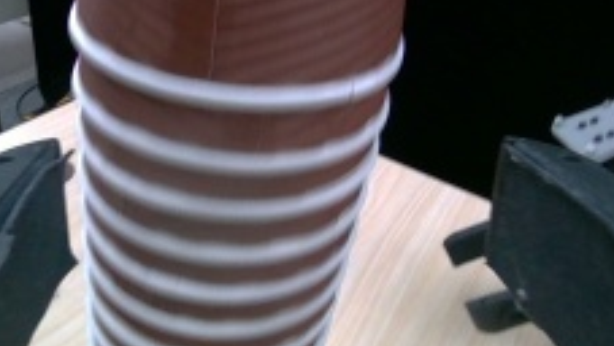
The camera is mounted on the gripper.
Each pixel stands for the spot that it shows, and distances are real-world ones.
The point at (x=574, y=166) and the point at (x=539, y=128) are 43.3 in apart.
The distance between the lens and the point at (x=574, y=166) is 3.7 in.
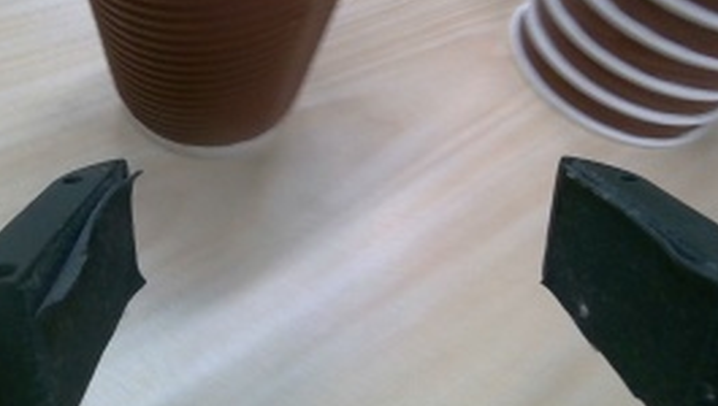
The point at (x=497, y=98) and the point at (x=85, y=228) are 7.6 in apart.
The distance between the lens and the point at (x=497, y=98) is 9.4 in.
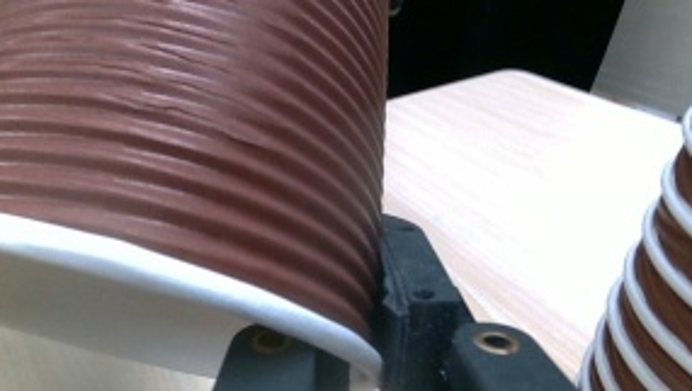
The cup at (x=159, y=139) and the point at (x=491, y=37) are 43.4 in apart.
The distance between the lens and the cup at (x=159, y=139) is 2.5 in.
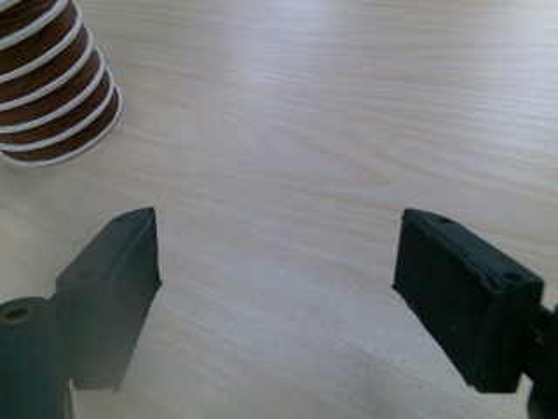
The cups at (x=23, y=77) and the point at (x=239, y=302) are 6.2 in apart.
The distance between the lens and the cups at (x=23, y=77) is 7.2 in.
